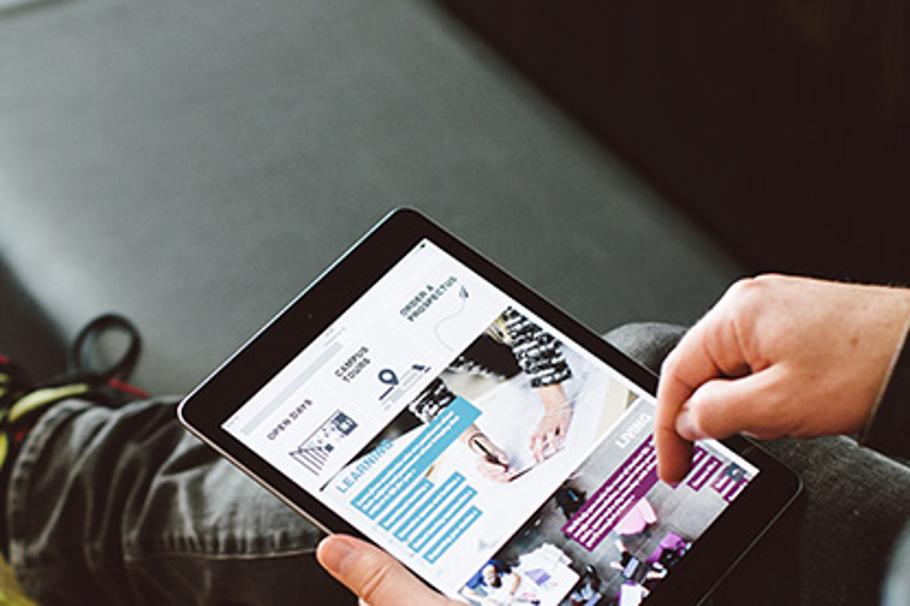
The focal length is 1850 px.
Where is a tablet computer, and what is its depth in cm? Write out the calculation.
Position in the image: (486, 447)
Endpoints: (263, 329), (722, 574)
Span in pixels = sqrt((722 - 263)**2 + (574 - 329)**2) = 520 px
Real span ~ 23.8 cm
Distance = focal length * real span / span in pixels = 1850 * 23.8 / 520 = 84.7 cm
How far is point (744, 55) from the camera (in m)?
1.016
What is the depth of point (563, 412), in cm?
85.2
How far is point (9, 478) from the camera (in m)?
0.988
